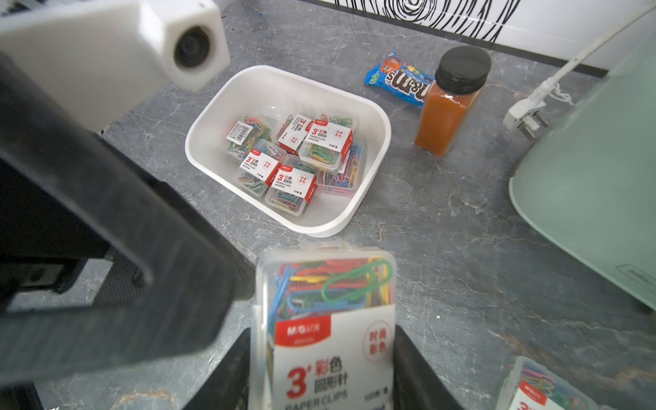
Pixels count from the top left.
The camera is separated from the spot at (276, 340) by 65 mm.
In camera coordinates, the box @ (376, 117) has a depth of 260 mm.
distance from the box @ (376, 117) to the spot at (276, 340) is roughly 245 mm
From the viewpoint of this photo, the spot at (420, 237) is 261 mm away.
